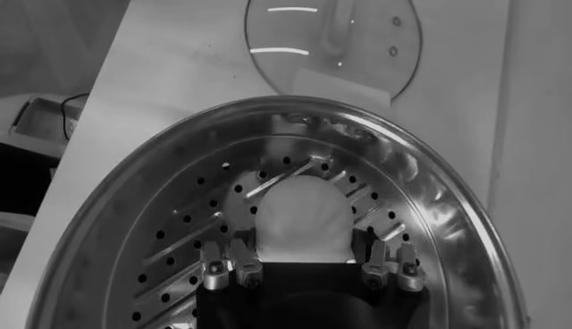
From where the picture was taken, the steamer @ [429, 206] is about 22.6 cm away.
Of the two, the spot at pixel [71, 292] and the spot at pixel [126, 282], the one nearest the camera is the spot at pixel [71, 292].
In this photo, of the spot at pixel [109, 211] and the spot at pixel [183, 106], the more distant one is the spot at pixel [183, 106].
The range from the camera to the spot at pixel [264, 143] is 25.5 cm.
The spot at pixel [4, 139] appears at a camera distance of 81.0 cm.
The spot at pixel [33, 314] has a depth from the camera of 16.3 cm.
